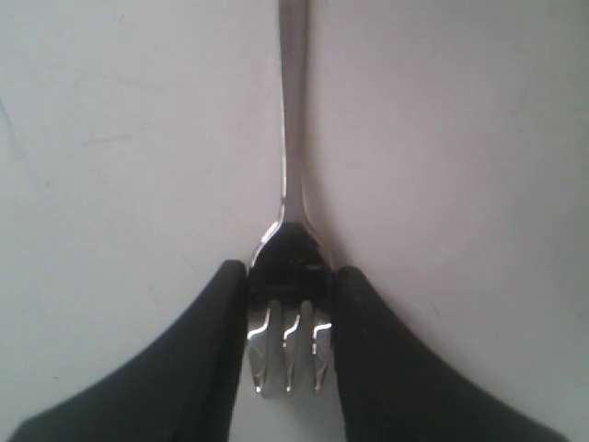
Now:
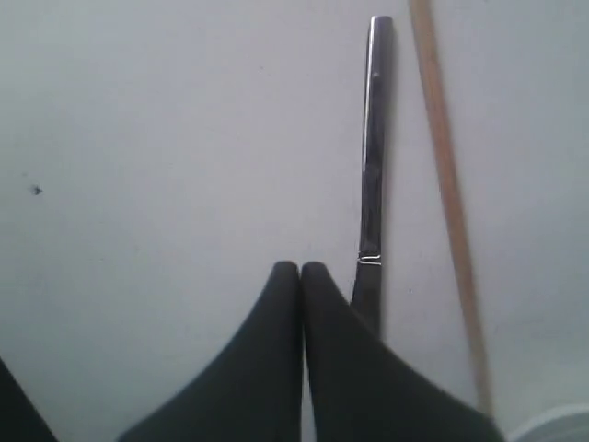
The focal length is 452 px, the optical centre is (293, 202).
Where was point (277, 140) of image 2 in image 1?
out of view
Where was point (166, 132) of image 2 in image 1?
out of view
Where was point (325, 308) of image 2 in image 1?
on the gripper
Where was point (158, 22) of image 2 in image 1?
out of view
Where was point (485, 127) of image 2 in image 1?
out of view
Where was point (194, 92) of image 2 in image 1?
out of view
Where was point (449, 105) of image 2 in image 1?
out of view
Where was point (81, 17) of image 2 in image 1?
out of view
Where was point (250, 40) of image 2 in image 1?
out of view
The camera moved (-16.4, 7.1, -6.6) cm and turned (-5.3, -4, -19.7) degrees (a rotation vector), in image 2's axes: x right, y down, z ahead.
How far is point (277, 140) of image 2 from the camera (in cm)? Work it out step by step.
Match in image 1: out of view, so can't triangulate
Estimated depth ≈ 21.7 cm
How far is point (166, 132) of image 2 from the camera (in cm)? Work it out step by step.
Match in image 1: out of view, so can't triangulate
Estimated depth ≈ 22.4 cm
